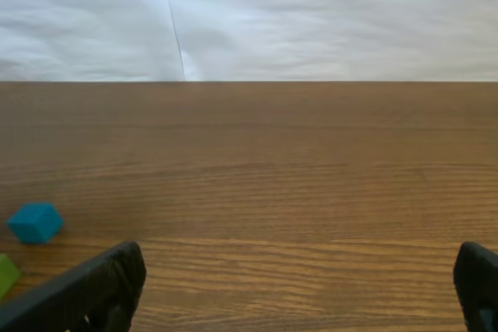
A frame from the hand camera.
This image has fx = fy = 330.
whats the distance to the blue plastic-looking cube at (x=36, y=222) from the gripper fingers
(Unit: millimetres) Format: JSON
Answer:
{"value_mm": 312}
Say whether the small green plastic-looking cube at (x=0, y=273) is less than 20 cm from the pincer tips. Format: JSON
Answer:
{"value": false}
